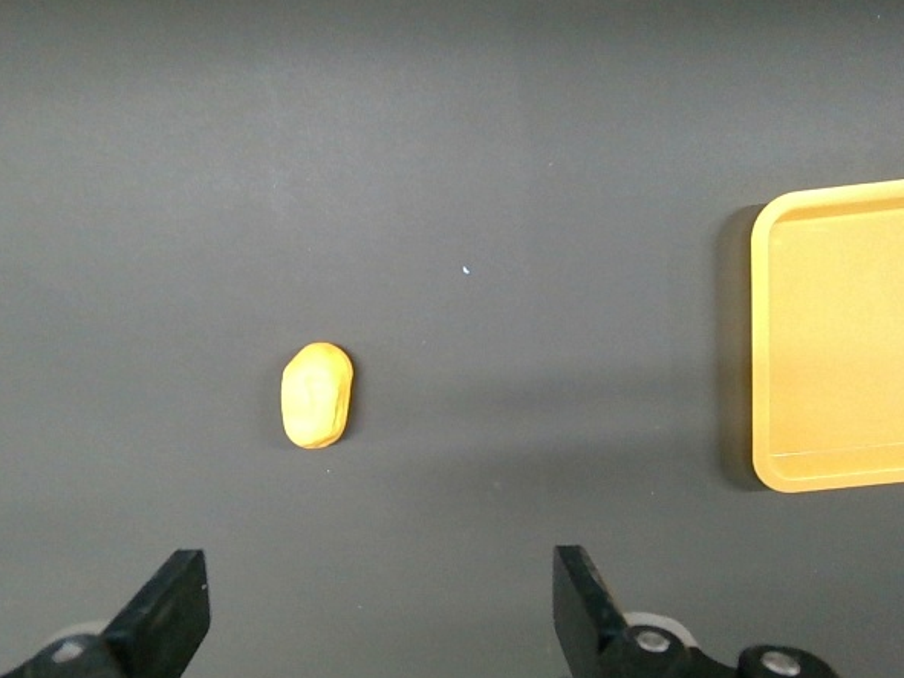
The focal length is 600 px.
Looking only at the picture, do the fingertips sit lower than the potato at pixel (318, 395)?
Yes.
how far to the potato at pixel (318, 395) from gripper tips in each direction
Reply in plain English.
I can touch the potato at pixel (318, 395) with my fingertips by moving 2.9in left, 0.2in up and 13.1in forward.
